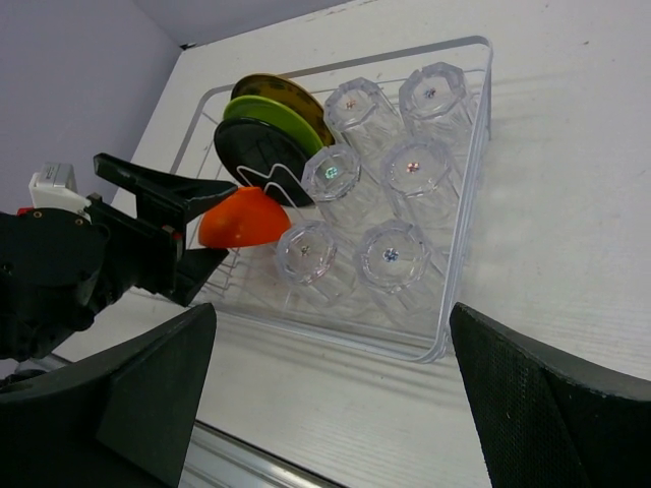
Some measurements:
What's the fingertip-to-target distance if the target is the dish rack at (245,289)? approx. 16.0 in
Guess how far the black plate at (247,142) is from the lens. approx. 18.7 in
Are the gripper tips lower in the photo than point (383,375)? no
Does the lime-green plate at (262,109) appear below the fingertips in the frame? no
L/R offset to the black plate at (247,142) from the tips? left 4.0 in
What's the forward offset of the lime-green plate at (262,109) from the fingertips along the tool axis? approx. 12.8 in
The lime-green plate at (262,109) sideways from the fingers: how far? left 3.1 in
